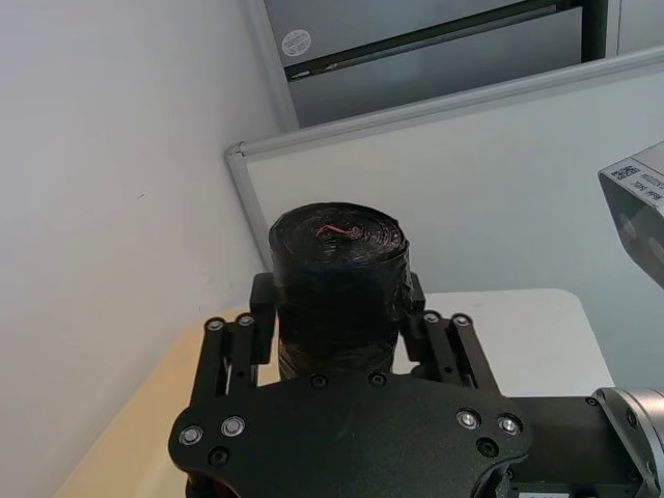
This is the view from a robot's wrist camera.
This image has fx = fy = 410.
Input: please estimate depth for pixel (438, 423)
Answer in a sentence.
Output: Pixel (438, 423) sits about 10.0 centimeters away.
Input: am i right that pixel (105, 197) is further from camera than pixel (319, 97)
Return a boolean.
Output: False
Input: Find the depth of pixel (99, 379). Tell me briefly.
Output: Maybe 43.4 centimeters.
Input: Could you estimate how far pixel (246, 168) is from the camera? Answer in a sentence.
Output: That's 68.5 centimeters.
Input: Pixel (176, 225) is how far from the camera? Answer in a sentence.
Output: I'd estimate 56.6 centimeters.
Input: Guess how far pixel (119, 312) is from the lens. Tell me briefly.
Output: 46.6 centimeters from the camera.
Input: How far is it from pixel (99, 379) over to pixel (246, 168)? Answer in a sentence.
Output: My estimate is 38.8 centimeters.
